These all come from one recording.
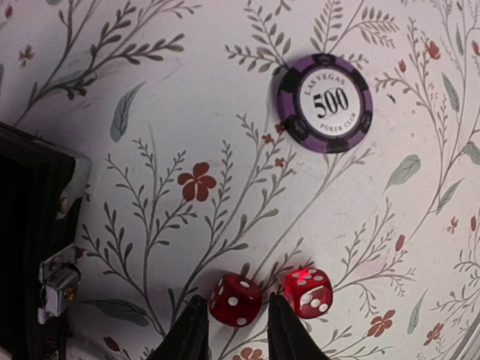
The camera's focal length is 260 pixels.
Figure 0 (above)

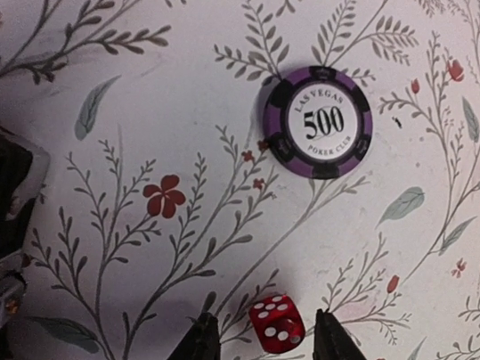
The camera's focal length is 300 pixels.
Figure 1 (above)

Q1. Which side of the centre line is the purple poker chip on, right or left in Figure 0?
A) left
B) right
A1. B

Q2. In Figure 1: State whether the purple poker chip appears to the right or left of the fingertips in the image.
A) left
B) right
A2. B

